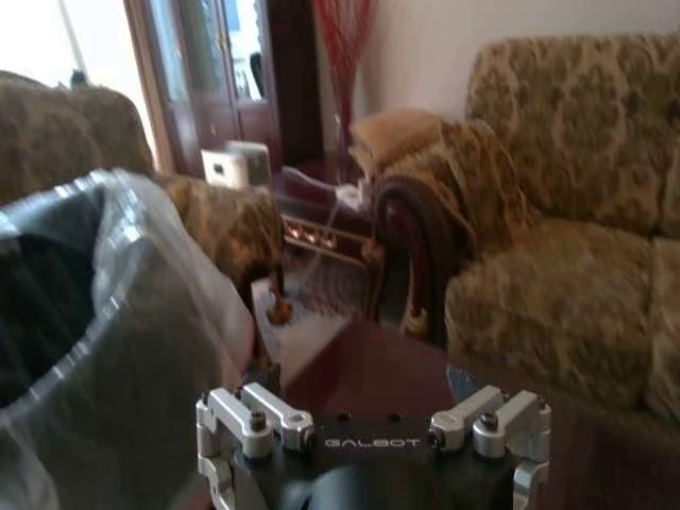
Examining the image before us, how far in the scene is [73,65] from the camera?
266.4 centimetres

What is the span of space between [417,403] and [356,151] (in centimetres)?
140.4

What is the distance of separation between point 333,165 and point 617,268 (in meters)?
1.429

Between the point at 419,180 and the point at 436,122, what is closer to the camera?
the point at 419,180

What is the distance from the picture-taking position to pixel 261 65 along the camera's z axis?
7.388 ft

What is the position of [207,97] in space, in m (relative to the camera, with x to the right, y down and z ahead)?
(-1.060, -0.945, 2.673)

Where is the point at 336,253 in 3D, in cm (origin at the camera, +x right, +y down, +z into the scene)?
(-3.7, -2.2, 164.3)

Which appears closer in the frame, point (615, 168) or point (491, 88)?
point (615, 168)

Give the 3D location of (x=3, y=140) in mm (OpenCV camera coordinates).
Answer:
(-1093, -284, 1103)

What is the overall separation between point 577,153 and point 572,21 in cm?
52.7

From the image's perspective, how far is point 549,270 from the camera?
3.615 feet

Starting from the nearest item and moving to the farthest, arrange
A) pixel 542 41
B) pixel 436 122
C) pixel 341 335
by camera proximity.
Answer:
1. pixel 341 335
2. pixel 542 41
3. pixel 436 122

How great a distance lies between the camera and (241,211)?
3.597 ft

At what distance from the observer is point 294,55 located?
2.270 m

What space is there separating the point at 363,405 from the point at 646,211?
128.3 cm

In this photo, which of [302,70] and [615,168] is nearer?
[615,168]

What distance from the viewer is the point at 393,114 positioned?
1845 millimetres

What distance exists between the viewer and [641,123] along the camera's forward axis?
49.37 inches

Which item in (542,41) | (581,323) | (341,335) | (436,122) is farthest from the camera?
(436,122)

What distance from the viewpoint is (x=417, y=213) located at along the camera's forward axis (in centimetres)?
121.3

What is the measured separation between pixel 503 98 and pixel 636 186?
22.01 inches

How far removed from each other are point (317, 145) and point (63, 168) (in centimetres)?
162.2

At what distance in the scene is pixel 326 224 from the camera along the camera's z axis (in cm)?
160.9
